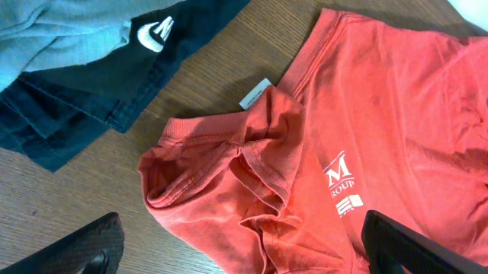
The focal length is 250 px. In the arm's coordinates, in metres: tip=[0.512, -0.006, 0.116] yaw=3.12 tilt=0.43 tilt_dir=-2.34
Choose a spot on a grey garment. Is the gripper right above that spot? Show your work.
Grey garment: pixel (59, 33)
Where the gripper would land: (204, 163)
Offset right in the picture ~ -0.073 m
Offset up in the picture ~ 0.076 m
Picture right, in the arm's axes = (cos(yaw), sin(yaw)) = (cos(3.12), sin(3.12)) = (-1.000, 0.022)
Picture up, in the arm's axes = (-sin(yaw), cos(yaw)) = (-0.022, -1.000)
Move = offset right * picture right + offset up * picture up = -0.073 * (-1.000, 0.022) + 0.076 * (-0.022, -1.000) = (0.071, -0.078) m
Target = tip + move = (0.512, -0.006) + (0.071, -0.078) = (0.583, -0.084) m
Distance to move = sqrt(0.071**2 + (-0.078)**2) = 0.105 m
Lined up (within 0.02 m)? 0.105 >= 0.02, so no
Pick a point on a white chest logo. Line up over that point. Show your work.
White chest logo: pixel (162, 30)
Where the gripper would land: (204, 163)
Offset right in the picture ~ -0.028 m
Offset up in the picture ~ 0.088 m
Picture right, in the arm's axes = (cos(yaw), sin(yaw)) = (cos(3.12), sin(3.12)) = (-1.000, 0.022)
Picture up, in the arm's axes = (-sin(yaw), cos(yaw)) = (-0.022, -1.000)
Move = offset right * picture right + offset up * picture up = -0.028 * (-1.000, 0.022) + 0.088 * (-0.022, -1.000) = (0.026, -0.089) m
Target = tip + move = (0.512, -0.006) + (0.026, -0.089) = (0.538, -0.095) m
Distance to move = sqrt(0.026**2 + (-0.089)**2) = 0.093 m
Lined up before the move (within 0.02 m)? 0.093 >= 0.02, so no
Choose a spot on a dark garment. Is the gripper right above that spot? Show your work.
Dark garment: pixel (56, 116)
Where the gripper would land: (204, 163)
Offset right in the picture ~ -0.093 m
Offset up in the picture ~ 0.035 m
Picture right, in the arm's axes = (cos(yaw), sin(yaw)) = (cos(3.12), sin(3.12)) = (-1.000, 0.022)
Picture up, in the arm's axes = (-sin(yaw), cos(yaw)) = (-0.022, -1.000)
Move = offset right * picture right + offset up * picture up = -0.093 * (-1.000, 0.022) + 0.035 * (-0.022, -1.000) = (0.092, -0.037) m
Target = tip + move = (0.512, -0.006) + (0.092, -0.037) = (0.604, -0.043) m
Distance to move = sqrt(0.092**2 + (-0.037)**2) = 0.099 m
Lined up (within 0.02 m)? 0.099 >= 0.02, so no
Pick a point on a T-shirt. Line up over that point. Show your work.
T-shirt: pixel (356, 140)
Where the gripper would land: (204, 163)
Offset right in the picture ~ 0.159 m
Offset up in the picture ~ 0.008 m
Picture right, in the arm's axes = (cos(yaw), sin(yaw)) = (cos(3.12), sin(3.12)) = (-1.000, 0.022)
Picture up, in the arm's axes = (-sin(yaw), cos(yaw)) = (-0.022, -1.000)
Move = offset right * picture right + offset up * picture up = 0.159 * (-1.000, 0.022) + 0.008 * (-0.022, -1.000) = (-0.159, -0.005) m
Target = tip + move = (0.512, -0.006) + (-0.159, -0.005) = (0.353, -0.011) m
Distance to move = sqrt((-0.159)**2 + (-0.005)**2) = 0.159 m
Lined up before the move (within 0.02 m)? 0.159 >= 0.02, so no
